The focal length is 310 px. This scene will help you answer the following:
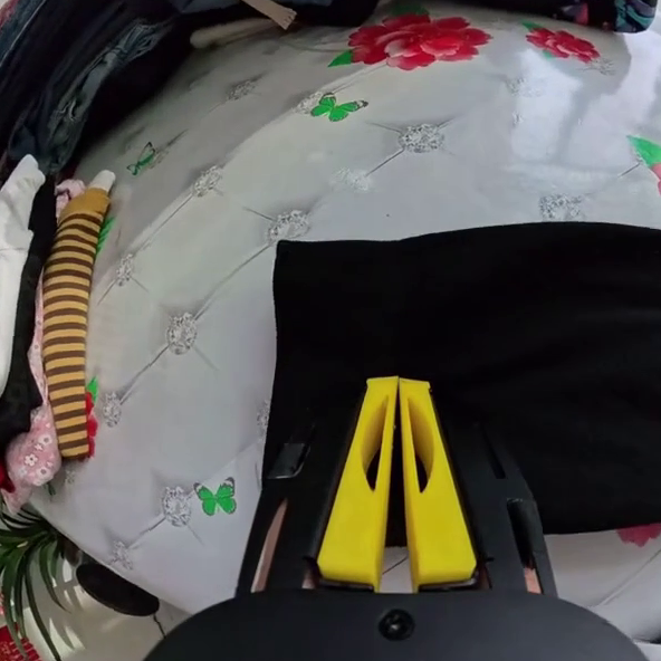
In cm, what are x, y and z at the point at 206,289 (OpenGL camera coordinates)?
(-10.8, 3.7, -26.8)

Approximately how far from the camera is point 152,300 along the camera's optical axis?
0.292m

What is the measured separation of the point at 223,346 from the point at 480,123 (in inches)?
11.00

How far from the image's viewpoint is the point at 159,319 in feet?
0.928

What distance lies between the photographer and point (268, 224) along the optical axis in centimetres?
25.9

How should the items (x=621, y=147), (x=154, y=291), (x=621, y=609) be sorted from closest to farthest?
(x=621, y=609) < (x=621, y=147) < (x=154, y=291)

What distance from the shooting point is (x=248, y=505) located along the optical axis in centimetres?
21.3

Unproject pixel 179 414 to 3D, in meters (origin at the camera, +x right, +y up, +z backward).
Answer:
(-0.133, -0.066, -0.253)

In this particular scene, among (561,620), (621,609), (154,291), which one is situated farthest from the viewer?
(154,291)

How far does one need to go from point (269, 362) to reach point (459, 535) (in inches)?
7.53

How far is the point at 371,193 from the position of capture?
233 mm

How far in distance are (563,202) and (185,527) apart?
403mm

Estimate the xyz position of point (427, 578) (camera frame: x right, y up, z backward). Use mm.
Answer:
(18, -52, -50)

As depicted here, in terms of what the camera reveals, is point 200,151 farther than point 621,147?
Yes

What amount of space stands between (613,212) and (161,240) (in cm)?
40.6

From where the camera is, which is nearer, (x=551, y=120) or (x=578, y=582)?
(x=578, y=582)

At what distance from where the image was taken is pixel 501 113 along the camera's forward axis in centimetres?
21.4

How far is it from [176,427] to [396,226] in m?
0.239

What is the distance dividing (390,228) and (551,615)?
228mm

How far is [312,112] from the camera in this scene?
279 mm

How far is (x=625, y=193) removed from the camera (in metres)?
0.163

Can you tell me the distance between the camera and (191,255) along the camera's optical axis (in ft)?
0.931
